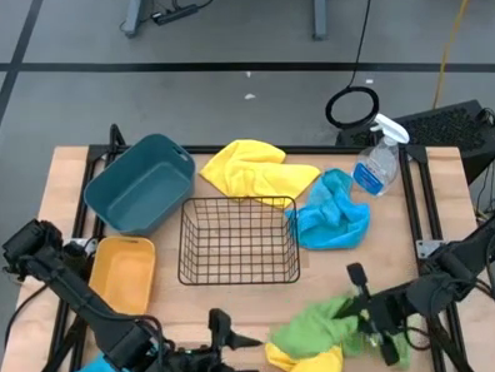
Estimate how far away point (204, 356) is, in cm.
63.7
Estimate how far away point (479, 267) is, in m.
0.68
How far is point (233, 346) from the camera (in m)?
0.66
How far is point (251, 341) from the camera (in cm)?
69.2
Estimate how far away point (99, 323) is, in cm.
59.6
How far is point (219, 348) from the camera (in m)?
0.67
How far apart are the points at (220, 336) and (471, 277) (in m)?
0.43
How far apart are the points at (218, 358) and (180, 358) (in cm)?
6.8
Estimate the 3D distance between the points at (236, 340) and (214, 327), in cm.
4.4
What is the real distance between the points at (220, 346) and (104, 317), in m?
0.20
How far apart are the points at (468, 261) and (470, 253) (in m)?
0.01
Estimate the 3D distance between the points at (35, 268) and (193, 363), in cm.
28.1
